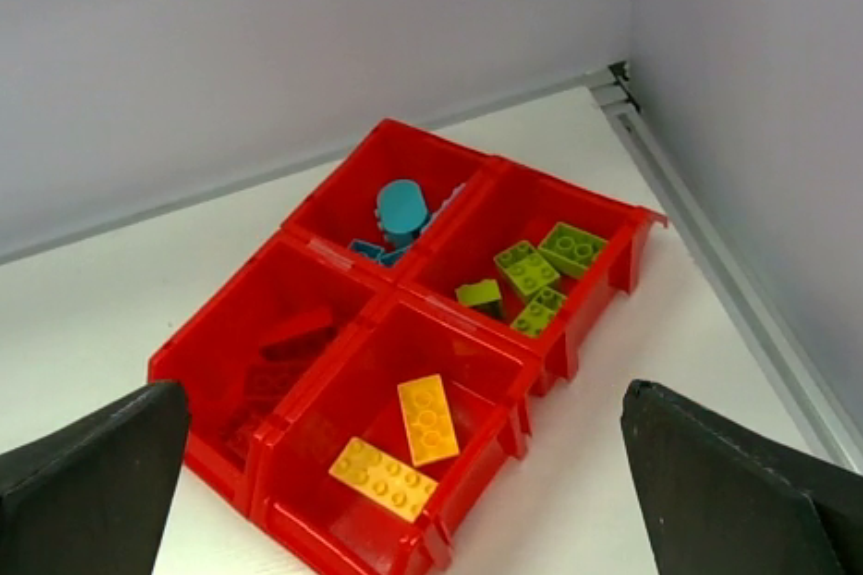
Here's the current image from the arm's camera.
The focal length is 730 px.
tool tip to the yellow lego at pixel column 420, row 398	0.367 m
